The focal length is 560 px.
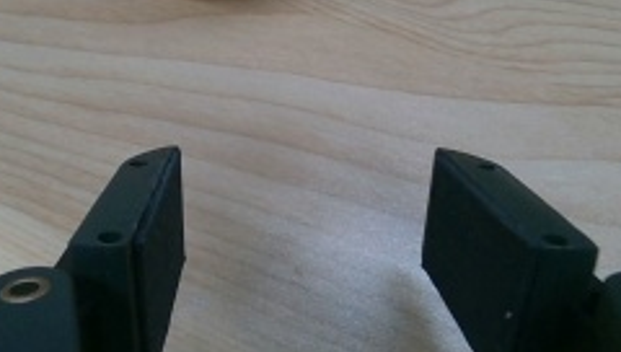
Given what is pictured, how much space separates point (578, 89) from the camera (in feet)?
0.481

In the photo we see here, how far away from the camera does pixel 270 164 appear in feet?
0.445

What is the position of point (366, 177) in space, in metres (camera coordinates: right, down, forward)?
(0.013, 0.000, 0.134)

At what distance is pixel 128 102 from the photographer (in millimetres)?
145

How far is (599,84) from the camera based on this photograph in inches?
5.81

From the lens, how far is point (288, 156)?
0.448ft

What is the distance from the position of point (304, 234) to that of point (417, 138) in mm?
37

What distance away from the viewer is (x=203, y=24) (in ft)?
0.519

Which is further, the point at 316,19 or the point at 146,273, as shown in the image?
the point at 316,19

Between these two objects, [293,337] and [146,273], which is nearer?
[146,273]

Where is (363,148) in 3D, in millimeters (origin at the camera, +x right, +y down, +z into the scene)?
(13, -7, 138)

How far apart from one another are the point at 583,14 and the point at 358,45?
0.062m

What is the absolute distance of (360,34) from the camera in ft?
0.512

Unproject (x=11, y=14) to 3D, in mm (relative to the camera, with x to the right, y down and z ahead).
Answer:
(-90, -49, 161)

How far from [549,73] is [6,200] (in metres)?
0.139

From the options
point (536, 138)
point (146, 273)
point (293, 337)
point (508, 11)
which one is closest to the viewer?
point (146, 273)

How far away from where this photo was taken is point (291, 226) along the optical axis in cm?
12.7

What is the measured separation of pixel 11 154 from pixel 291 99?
0.073 m

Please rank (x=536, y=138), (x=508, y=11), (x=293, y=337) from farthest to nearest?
(x=508, y=11), (x=536, y=138), (x=293, y=337)

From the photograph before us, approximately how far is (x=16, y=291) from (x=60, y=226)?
6.6 cm

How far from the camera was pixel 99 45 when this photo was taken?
0.507 feet

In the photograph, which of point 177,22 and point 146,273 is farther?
point 177,22
